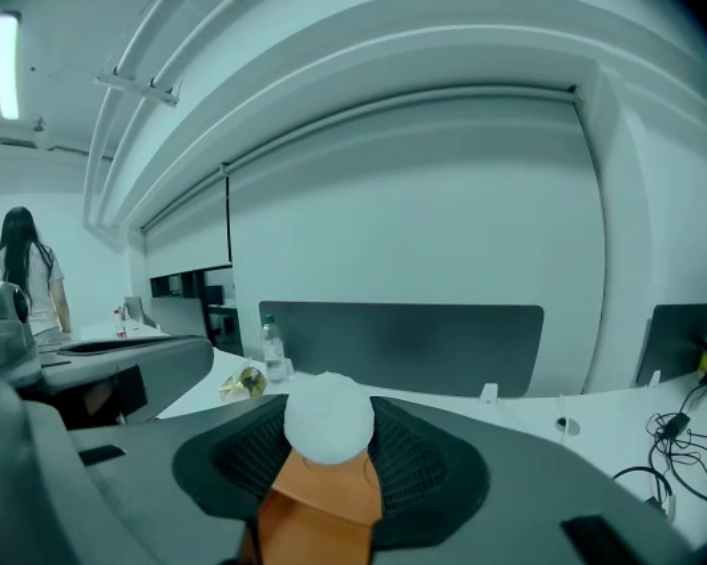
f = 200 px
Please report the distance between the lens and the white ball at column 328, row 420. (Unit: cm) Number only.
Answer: 8.1
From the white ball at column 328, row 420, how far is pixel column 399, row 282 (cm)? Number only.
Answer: 68.3
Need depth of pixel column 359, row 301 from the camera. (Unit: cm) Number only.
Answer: 79.9
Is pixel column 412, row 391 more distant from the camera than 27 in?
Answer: No.
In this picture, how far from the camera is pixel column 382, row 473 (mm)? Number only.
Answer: 73
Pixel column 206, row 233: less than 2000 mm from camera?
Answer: Yes.
